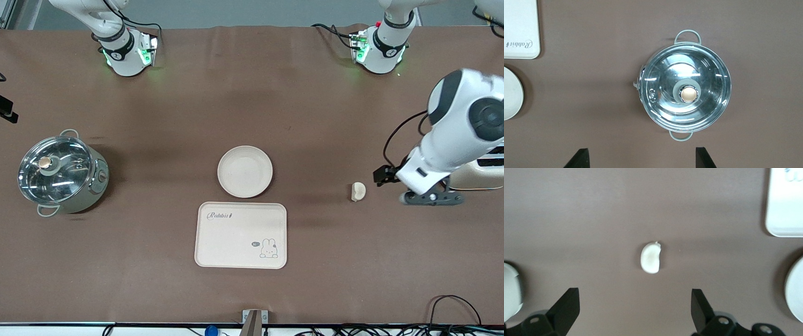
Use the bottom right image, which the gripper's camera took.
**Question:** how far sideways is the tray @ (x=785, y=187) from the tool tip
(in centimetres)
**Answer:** It's 31 centimetres right.

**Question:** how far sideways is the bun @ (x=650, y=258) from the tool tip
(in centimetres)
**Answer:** It's 2 centimetres right.

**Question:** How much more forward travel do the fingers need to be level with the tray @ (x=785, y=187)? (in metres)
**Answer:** It's 0.26 metres.

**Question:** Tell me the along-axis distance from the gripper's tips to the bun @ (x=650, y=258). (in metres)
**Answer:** 0.25 metres from the fingertips.

